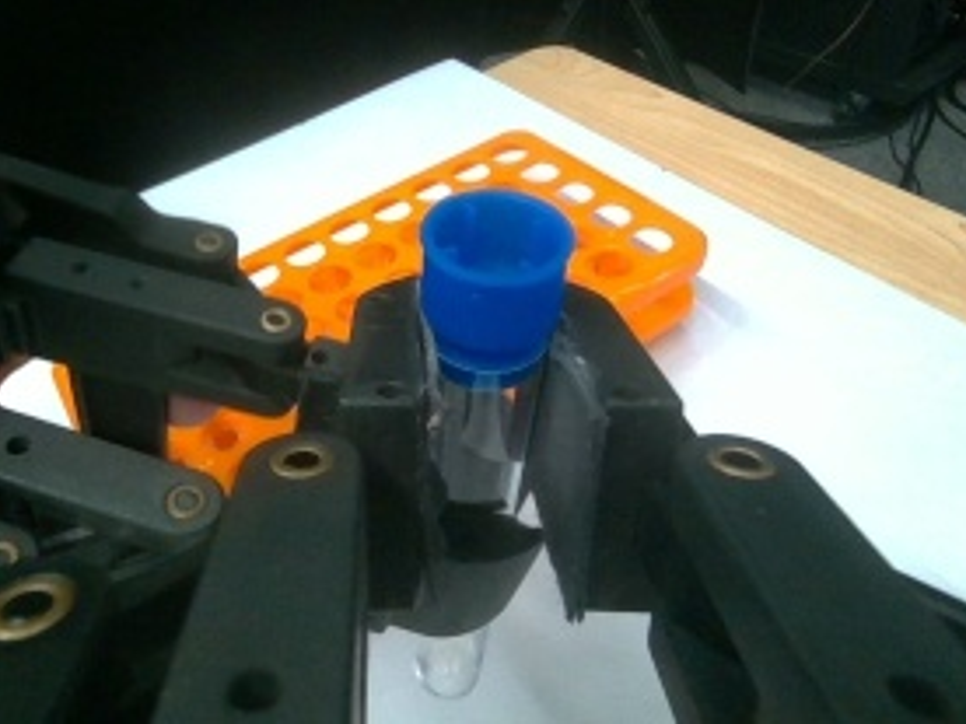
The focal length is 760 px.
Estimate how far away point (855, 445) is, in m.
0.279
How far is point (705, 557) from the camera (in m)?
0.061
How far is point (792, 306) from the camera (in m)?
0.333
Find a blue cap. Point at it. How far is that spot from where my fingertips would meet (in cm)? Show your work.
Where the fingertips would meet: at (460, 347), depth ≈ 11.2 cm
Blue cap: at (498, 236), depth ≈ 7.2 cm
Forward = object depth - fingertip depth = 7.2 - 11.2 = -4.0 cm
Right of the fingertips ≈ 0.0 cm
Down from the fingertips ≈ -1.3 cm
Total distance = √(forward² + right² + down²) = √((-4.0)² + 0.0² + (-1.3)²) = 4.2 cm
